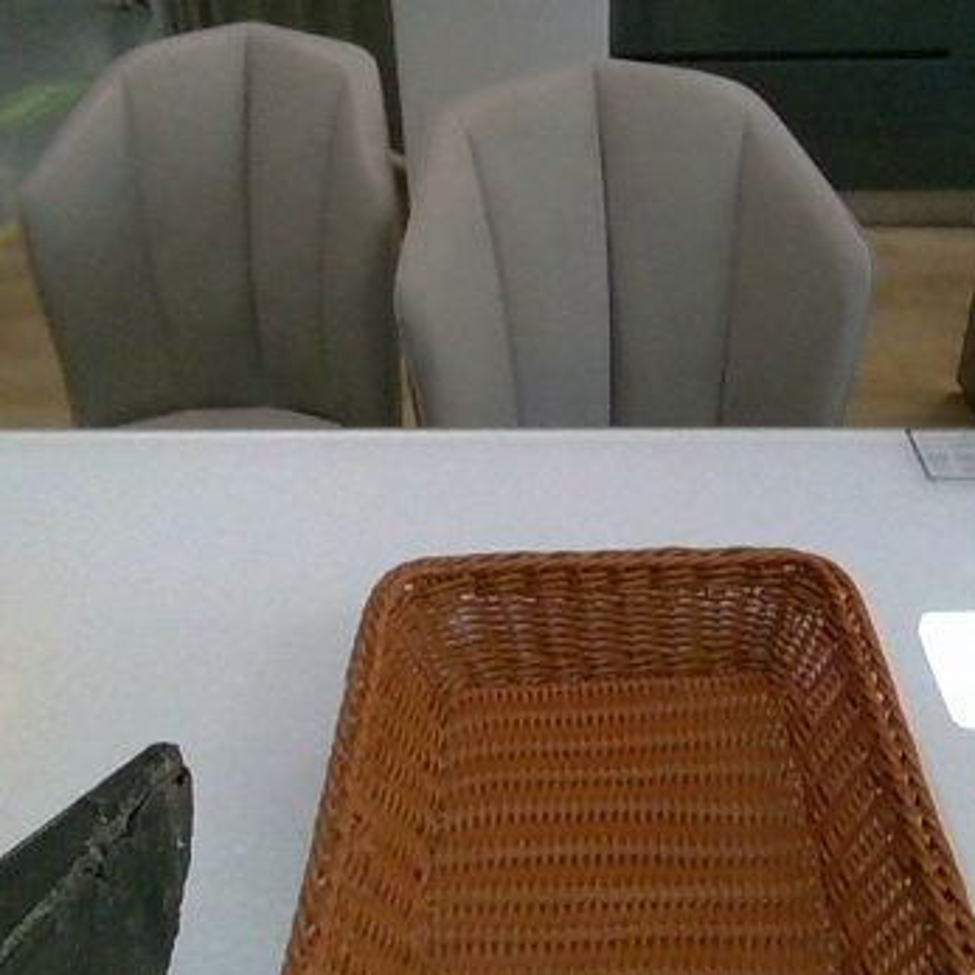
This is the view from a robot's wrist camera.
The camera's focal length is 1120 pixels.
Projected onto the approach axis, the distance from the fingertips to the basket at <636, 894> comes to 258mm.
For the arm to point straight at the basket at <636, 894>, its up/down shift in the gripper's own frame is 303mm down.
